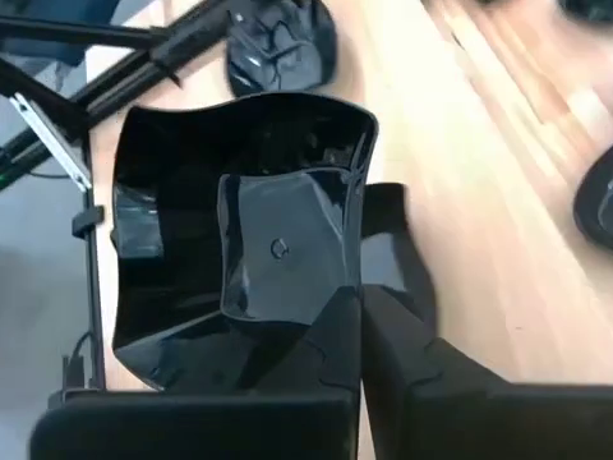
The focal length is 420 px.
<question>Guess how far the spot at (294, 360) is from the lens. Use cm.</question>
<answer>6.5 centimeters</answer>
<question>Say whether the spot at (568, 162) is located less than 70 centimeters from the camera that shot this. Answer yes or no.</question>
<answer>yes</answer>
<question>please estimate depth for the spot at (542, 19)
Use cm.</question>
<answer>38.8 centimeters</answer>
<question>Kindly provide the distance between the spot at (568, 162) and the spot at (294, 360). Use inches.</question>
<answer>14.2 inches</answer>
